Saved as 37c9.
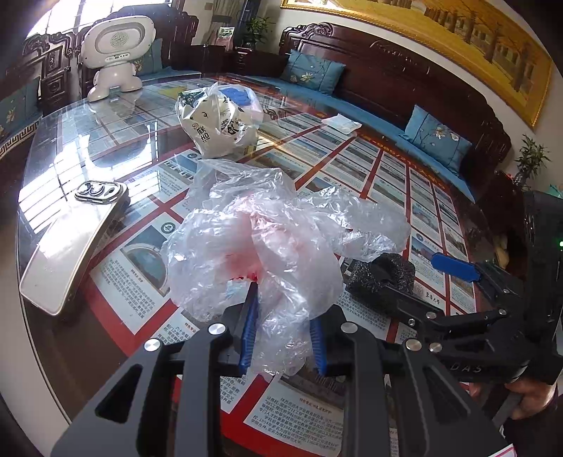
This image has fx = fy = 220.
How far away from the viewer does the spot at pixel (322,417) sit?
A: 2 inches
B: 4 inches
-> B: 4 inches
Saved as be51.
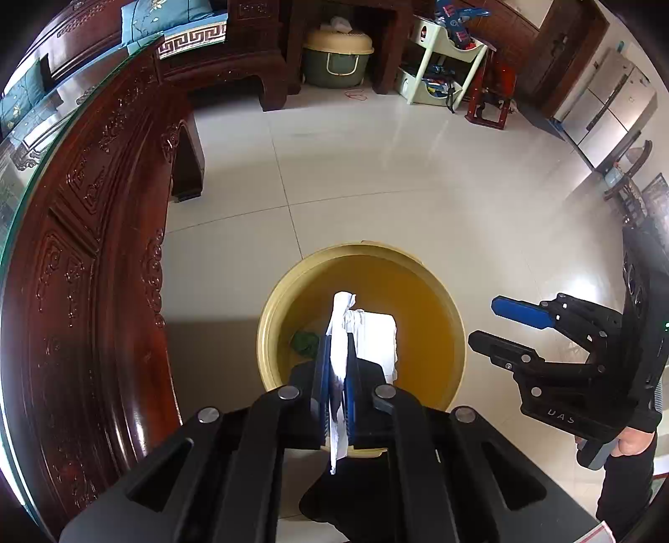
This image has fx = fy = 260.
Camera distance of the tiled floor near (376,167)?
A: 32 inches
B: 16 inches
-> A: 32 inches
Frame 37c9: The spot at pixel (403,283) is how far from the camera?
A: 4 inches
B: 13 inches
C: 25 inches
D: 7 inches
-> D: 7 inches
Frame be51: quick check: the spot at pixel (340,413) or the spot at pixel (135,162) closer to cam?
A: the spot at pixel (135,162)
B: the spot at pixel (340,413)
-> B: the spot at pixel (340,413)
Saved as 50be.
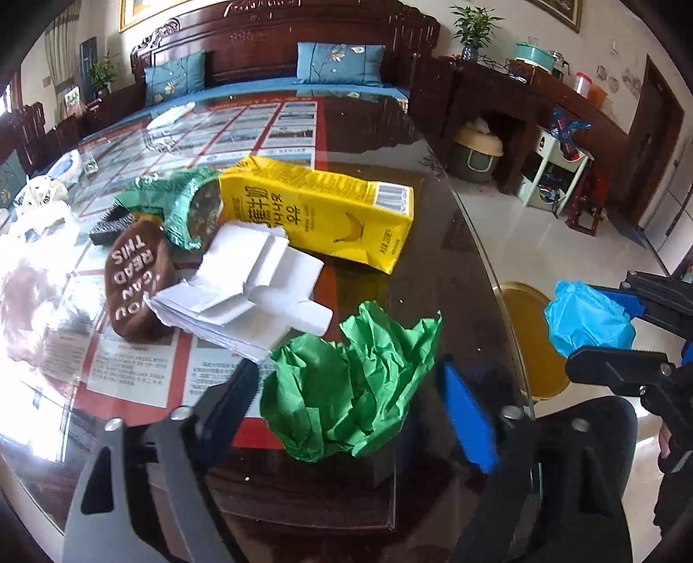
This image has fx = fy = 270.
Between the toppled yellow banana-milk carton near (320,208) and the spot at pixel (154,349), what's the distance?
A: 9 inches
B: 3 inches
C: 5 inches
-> C: 5 inches
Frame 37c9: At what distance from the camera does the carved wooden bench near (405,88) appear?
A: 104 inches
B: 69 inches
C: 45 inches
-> C: 45 inches
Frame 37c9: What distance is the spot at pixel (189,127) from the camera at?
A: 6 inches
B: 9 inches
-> B: 9 inches
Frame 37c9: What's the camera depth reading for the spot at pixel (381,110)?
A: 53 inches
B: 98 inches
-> A: 53 inches
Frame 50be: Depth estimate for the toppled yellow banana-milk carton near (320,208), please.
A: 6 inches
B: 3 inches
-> A: 6 inches
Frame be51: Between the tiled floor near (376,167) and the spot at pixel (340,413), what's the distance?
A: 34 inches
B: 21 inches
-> A: 34 inches
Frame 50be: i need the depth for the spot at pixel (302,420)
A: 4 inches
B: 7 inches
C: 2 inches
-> A: 4 inches
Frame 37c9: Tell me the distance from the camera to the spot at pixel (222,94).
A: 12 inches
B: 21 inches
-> A: 12 inches
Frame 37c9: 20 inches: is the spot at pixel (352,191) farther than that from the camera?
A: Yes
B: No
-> B: No
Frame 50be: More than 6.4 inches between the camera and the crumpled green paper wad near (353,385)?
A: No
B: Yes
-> A: No
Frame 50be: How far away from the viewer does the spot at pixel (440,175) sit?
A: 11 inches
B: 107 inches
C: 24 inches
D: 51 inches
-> A: 11 inches
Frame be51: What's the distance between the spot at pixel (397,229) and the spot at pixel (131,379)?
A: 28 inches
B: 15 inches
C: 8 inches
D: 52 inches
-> A: 28 inches
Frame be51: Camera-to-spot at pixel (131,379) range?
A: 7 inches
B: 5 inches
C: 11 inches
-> A: 7 inches
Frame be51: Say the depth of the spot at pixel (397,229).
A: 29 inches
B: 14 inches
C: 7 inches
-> A: 29 inches
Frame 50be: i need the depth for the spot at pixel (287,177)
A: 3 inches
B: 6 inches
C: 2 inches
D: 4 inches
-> B: 6 inches
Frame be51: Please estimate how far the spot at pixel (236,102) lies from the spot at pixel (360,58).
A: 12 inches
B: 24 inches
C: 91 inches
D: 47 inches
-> B: 24 inches
